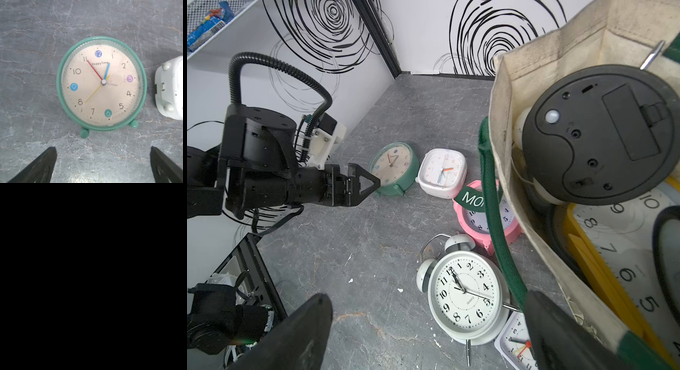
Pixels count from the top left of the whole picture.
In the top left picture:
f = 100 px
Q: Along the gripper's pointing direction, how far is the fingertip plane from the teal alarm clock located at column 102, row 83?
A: approximately 7.1 centimetres
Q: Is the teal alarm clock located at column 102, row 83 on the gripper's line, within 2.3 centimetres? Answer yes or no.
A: no
